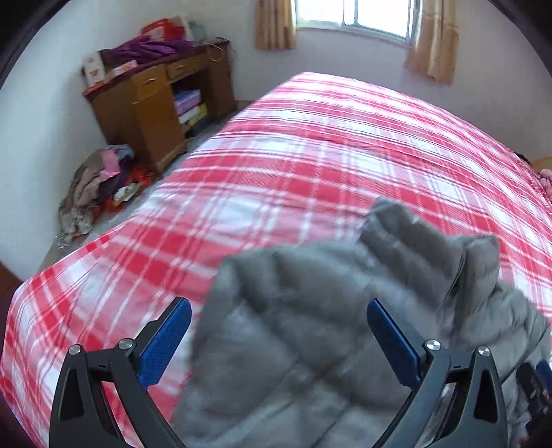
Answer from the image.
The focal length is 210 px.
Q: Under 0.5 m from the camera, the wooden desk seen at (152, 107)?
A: no
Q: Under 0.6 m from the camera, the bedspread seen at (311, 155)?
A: yes
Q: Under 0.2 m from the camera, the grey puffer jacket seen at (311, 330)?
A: yes
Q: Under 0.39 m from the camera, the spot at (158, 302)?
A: yes
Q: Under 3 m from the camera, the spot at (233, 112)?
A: yes
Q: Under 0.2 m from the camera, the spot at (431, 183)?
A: no
